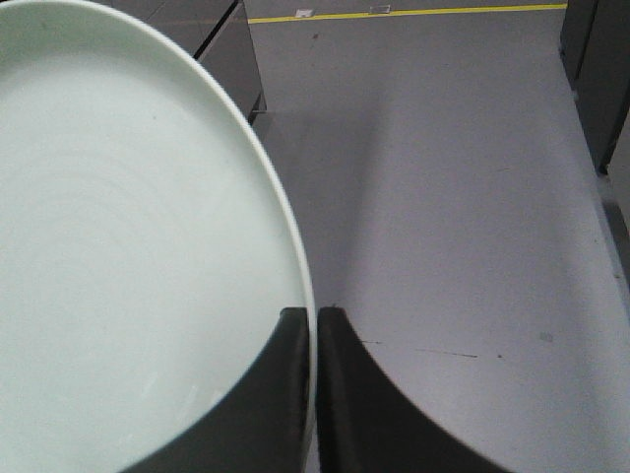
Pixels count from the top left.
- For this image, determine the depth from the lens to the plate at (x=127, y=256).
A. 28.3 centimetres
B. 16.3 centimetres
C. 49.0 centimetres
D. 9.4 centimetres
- B
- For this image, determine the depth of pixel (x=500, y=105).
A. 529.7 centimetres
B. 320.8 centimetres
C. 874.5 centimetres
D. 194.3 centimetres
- D
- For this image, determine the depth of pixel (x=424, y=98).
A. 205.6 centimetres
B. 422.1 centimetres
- A
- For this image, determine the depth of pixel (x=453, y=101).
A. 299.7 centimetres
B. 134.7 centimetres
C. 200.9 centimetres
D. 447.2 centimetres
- C
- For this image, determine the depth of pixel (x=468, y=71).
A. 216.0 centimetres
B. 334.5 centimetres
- A
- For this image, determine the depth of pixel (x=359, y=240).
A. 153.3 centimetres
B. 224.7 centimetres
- A
